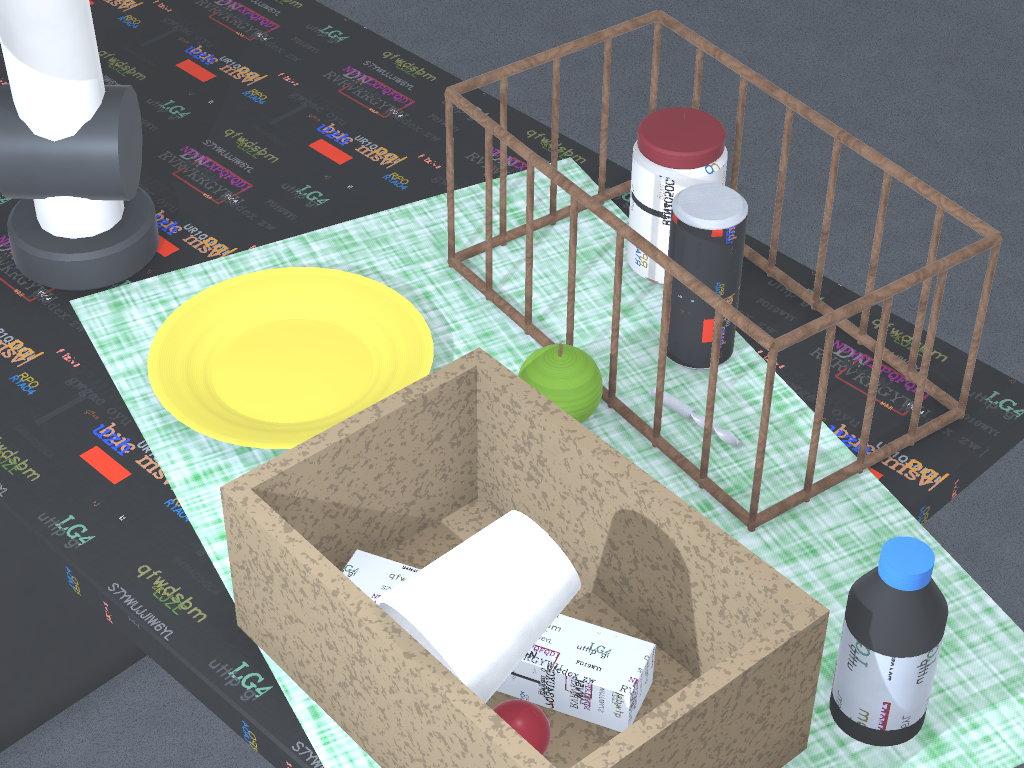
What's the depth to the spot at pixel (592, 677)? Use a full sentence.
The depth of the spot at pixel (592, 677) is 1.12 meters.
whether the spot at pixel (605, 720) is farther from the viewer than the plate located at (286, 354)
(Y/N)
N
What's the camera's distance to the can located at (710, 259)? Use a full sentence.
The scene depth at the can located at (710, 259) is 1.33 meters.
What depth would a depth sensor at the camera report for the bottle located at (889, 646)? Use a full sentence.
The bottle located at (889, 646) appears at a camera distance of 1.08 meters.
How far is the bottle located at (889, 646) from the plate located at (286, 354)? Reply in plain English.
Straight-line distance, the bottle located at (889, 646) to the plate located at (286, 354): 0.52 meters.
